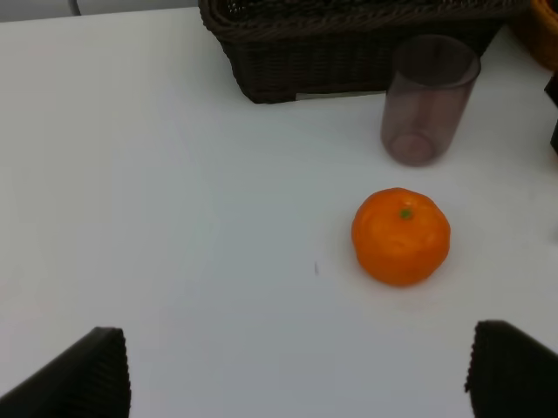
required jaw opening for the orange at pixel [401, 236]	7.4cm.
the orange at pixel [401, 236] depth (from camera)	39.2cm.
